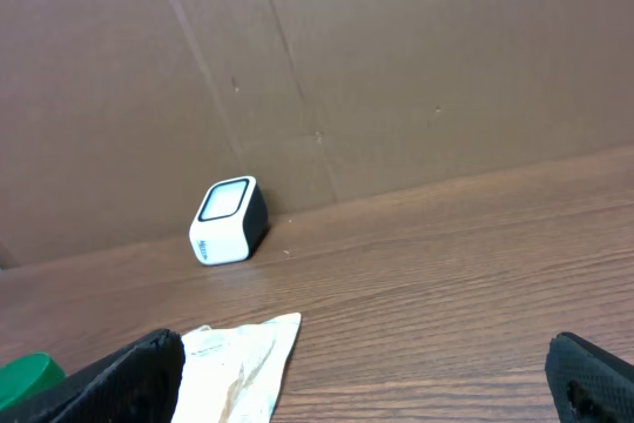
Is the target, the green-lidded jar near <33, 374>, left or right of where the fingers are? left
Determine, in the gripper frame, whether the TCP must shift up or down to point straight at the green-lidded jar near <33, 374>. down
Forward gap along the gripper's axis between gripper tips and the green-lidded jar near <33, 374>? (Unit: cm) around 14.2 centimetres
